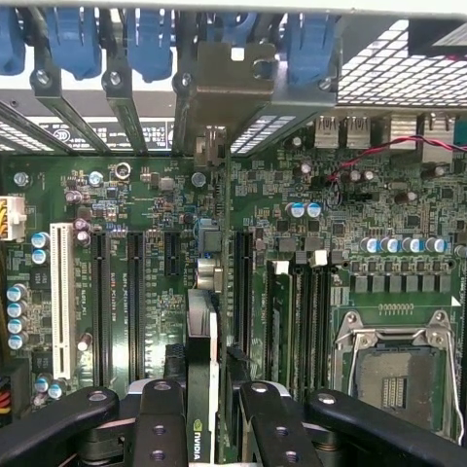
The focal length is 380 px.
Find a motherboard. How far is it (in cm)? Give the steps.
Pixel: (330, 267)
Edge pixels: (7, 259), (465, 295)
Span in pixels = √((465 − 7)² + (295 − 259)²) = 459 px
Physical span ≈ 26.9 cm
Distance = focal length × physical span / span in pixels = 380 × 26.9 / 459 = 22.3 cm
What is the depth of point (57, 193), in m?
0.212
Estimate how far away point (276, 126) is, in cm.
14.1
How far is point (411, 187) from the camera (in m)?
0.223
